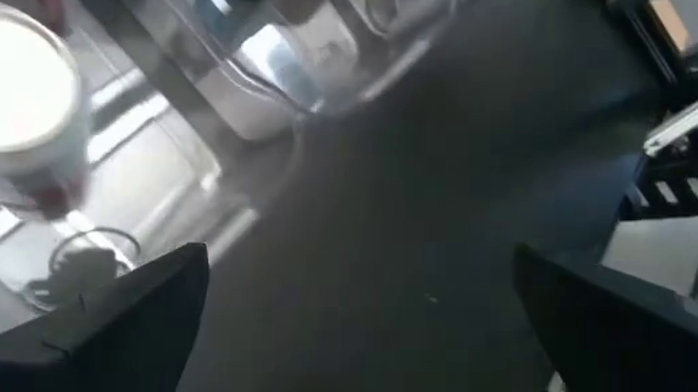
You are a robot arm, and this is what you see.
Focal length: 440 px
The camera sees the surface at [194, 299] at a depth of 9.6 cm.
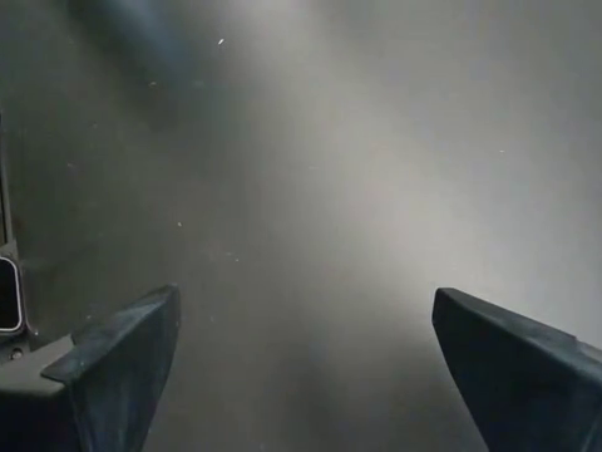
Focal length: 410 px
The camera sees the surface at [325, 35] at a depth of 22.3 cm.
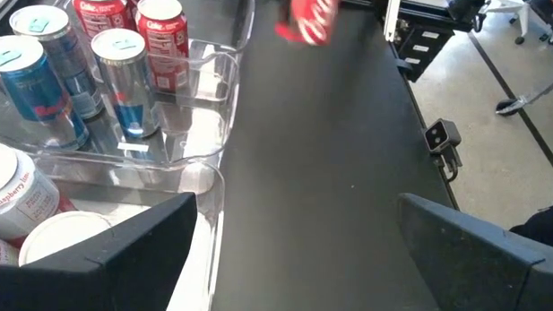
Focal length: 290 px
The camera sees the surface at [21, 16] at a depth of 31.2 cm.
